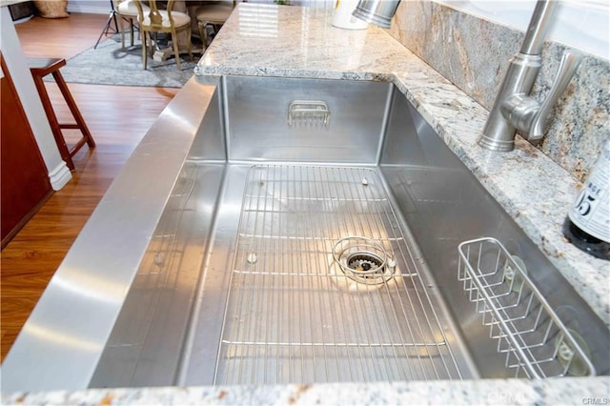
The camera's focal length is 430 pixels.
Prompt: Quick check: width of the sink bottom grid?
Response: Maybe 40.7 cm.

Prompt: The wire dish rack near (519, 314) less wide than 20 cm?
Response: yes

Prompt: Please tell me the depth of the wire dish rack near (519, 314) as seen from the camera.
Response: Depth: 56.8 cm.

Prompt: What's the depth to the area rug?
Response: 324.2 cm.

